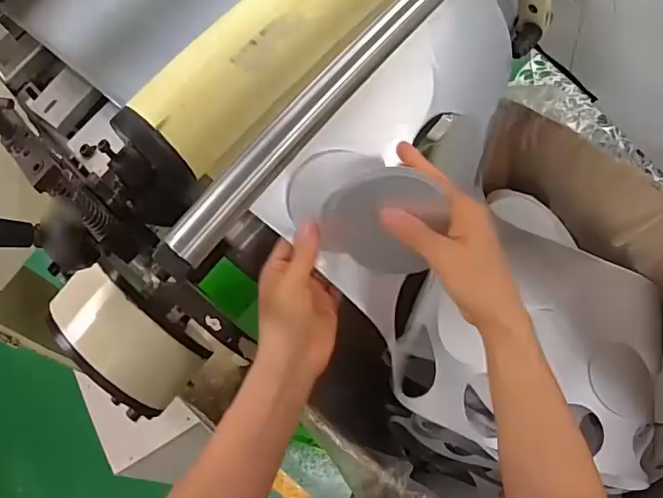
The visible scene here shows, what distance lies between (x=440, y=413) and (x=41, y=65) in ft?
2.198

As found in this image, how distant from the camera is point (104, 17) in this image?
543 mm

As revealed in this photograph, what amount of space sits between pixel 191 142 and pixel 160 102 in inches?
1.56

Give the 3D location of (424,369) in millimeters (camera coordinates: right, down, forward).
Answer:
(110, 145, 638)

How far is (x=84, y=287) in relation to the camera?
1.525 ft

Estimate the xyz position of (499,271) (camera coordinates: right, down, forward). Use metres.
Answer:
(0.114, 0.016, 0.360)

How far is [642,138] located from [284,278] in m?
0.661

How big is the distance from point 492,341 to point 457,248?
0.235 feet

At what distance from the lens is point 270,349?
1.276 ft

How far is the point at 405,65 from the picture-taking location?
461 mm

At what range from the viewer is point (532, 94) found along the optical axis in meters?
1.387

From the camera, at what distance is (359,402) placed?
80.4 cm

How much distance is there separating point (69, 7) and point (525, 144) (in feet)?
2.240

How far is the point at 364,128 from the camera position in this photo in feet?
1.480

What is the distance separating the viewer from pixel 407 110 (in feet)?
1.518

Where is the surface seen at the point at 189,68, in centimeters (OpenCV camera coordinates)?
(-10.9, -13.4, 38.7)

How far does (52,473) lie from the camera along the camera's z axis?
2.126 m
